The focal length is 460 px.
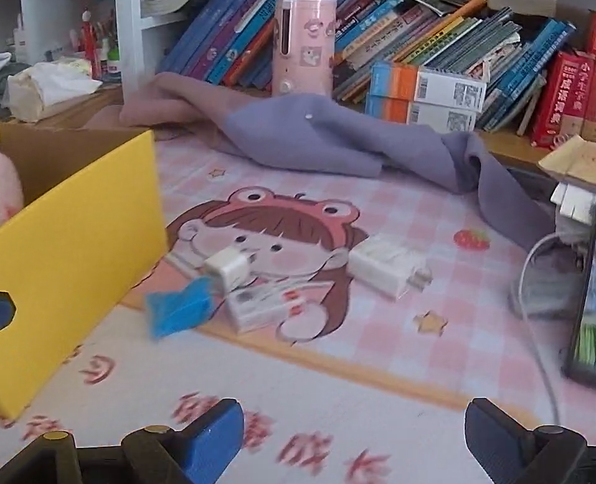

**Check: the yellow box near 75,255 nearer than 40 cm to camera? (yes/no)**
Yes.

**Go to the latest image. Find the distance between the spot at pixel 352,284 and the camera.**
~38.2 cm.

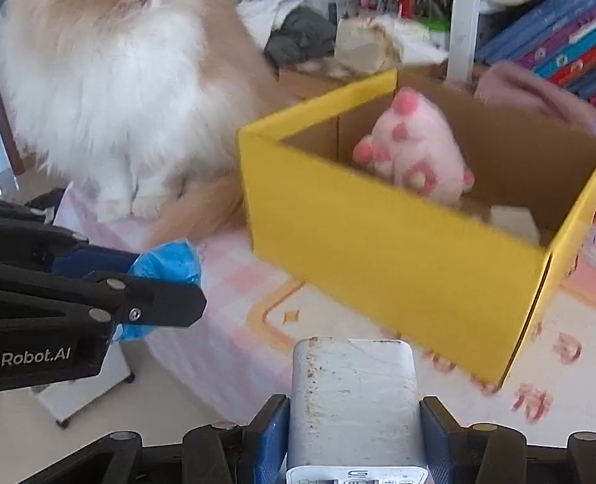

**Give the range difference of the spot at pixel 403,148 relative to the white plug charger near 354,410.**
~24.6 cm.

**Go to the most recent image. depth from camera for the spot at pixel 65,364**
~11.2 cm.

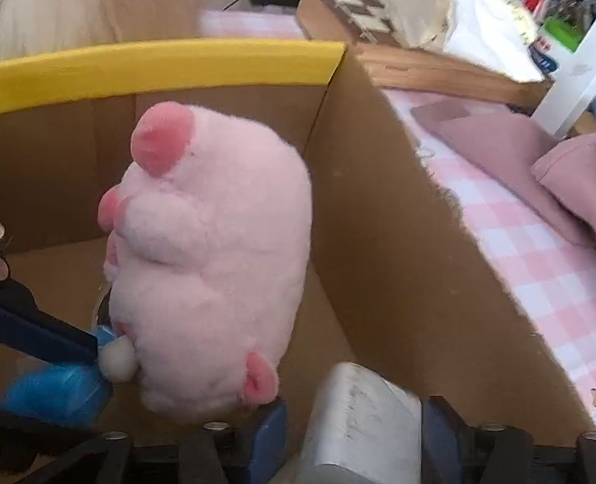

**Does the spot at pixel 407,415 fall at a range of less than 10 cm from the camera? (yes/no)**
No.

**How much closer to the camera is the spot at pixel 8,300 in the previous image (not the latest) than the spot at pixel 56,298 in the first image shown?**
18.7 cm.

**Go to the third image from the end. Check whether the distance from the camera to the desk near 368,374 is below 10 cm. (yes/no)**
No.

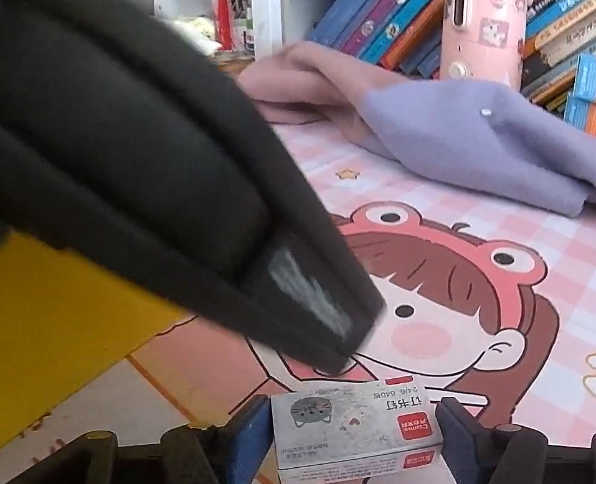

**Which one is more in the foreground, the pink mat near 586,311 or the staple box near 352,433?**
The staple box.

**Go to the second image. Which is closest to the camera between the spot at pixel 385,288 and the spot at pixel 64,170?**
The spot at pixel 385,288.

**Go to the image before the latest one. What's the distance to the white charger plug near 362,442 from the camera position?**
~15.4 cm.

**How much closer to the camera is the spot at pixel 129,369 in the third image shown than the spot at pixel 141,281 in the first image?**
24.9 cm.

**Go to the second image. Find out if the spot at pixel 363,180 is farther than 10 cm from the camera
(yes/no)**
Yes.

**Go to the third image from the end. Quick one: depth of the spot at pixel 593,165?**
~34.9 cm.

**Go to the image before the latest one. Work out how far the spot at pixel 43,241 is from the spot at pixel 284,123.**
~14.6 cm.

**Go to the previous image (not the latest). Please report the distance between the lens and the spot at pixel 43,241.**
~23.1 cm.

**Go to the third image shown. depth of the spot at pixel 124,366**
~13.5 cm.

